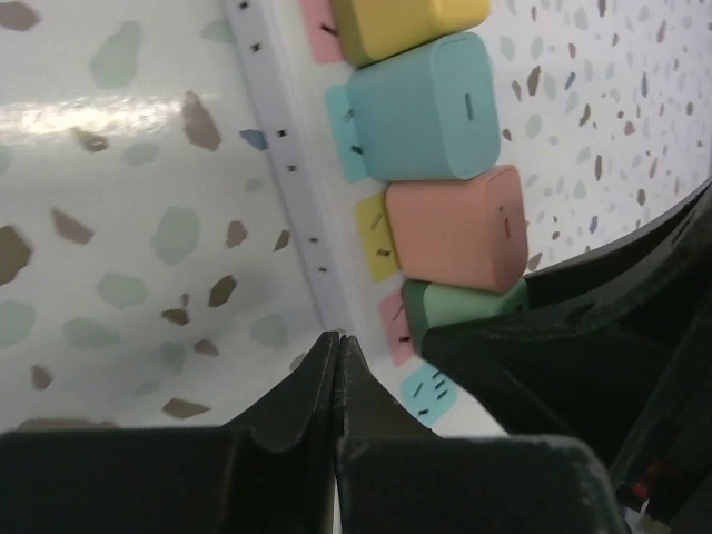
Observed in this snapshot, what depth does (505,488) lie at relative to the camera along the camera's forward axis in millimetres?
31

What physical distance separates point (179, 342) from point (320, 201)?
74mm

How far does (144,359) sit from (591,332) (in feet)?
0.48

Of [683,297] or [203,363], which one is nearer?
[683,297]

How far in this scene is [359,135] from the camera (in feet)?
0.53

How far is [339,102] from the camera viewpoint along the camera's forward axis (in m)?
0.16

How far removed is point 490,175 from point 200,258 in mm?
108

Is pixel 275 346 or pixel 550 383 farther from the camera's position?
pixel 275 346

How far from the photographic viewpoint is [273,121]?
0.527ft

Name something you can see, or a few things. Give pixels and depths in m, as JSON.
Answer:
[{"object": "strip", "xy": [292, 167], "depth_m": 0.166}]

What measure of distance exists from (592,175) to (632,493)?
285 millimetres

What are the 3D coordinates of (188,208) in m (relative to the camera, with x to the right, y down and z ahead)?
(-0.063, -0.023, 0.157)

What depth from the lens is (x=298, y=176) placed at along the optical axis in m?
0.16

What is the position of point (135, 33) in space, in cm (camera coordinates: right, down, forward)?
(-7.4, -7.7, 13.9)

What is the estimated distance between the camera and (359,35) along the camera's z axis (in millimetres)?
144

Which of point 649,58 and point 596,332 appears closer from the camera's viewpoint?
point 596,332

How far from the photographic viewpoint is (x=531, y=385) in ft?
0.47

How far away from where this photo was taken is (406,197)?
0.529ft
